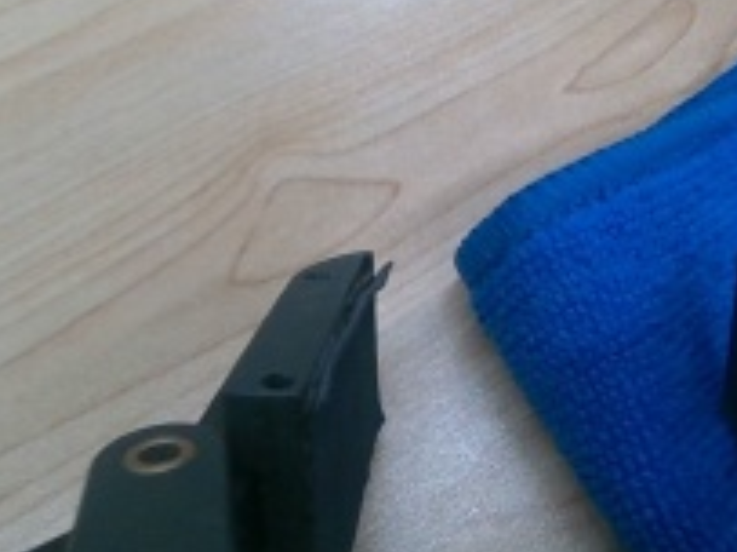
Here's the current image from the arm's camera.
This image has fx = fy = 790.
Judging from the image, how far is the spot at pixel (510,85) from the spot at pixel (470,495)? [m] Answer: Approximately 0.074 m.
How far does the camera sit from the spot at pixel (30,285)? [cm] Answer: Approximately 12.6 cm.
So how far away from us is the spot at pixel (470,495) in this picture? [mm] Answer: Approximately 109 mm.
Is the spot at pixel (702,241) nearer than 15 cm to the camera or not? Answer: Yep.
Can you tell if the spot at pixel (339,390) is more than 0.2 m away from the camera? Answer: Nope.
